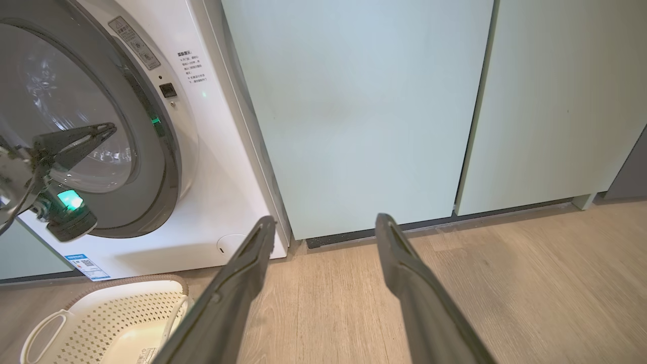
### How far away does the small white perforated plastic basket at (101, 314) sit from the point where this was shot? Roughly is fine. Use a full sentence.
The camera sees the small white perforated plastic basket at (101, 314) at a depth of 0.54 m.

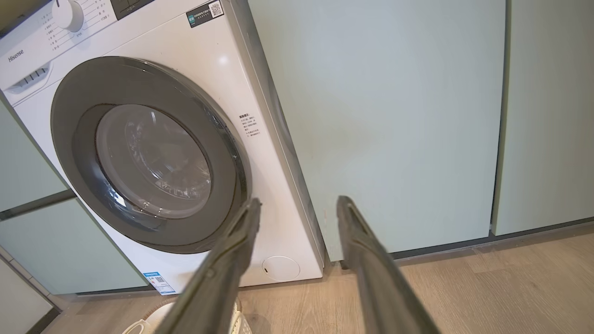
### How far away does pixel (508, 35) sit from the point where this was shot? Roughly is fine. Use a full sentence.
The camera sees pixel (508, 35) at a depth of 0.38 m.

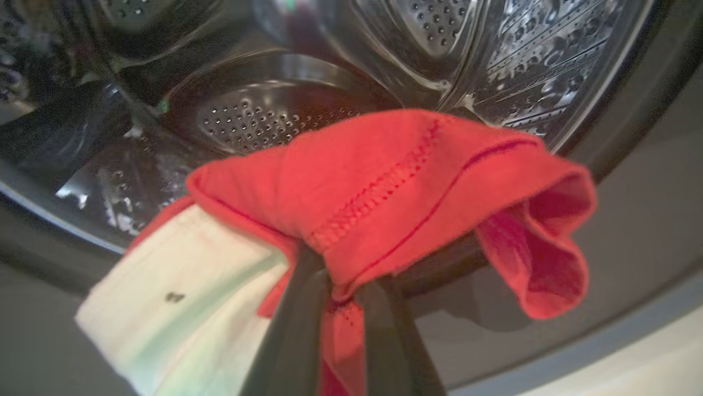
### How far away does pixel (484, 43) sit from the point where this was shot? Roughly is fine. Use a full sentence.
The camera sees pixel (484, 43) at a depth of 0.34 m.

